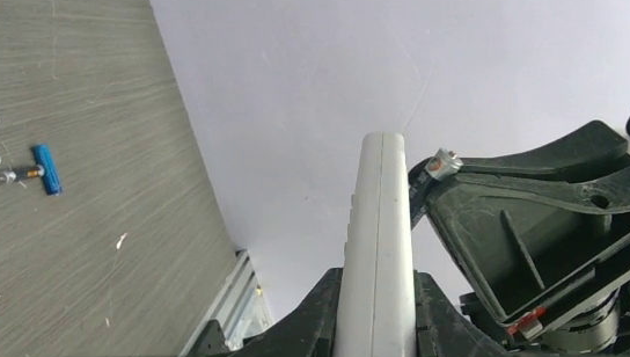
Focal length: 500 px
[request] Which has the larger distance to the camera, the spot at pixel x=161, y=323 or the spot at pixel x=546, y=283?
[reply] spot at pixel x=161, y=323
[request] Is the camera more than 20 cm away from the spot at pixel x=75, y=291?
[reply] Yes
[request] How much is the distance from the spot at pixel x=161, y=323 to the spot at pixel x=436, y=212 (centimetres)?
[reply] 47.7
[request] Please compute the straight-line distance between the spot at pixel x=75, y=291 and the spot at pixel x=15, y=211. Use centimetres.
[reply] 8.5
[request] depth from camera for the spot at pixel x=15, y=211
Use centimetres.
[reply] 42.0
